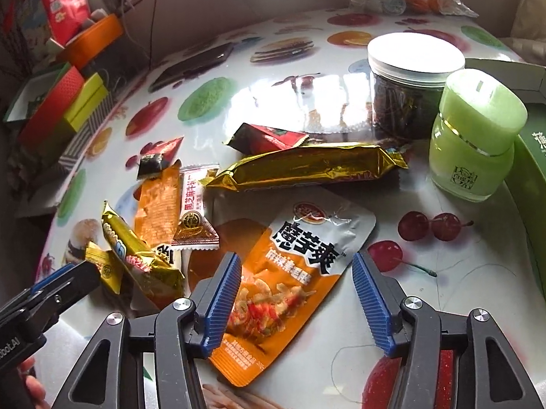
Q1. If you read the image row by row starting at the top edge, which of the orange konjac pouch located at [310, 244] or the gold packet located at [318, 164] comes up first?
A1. The gold packet.

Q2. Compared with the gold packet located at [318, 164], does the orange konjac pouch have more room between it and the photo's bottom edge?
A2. No.

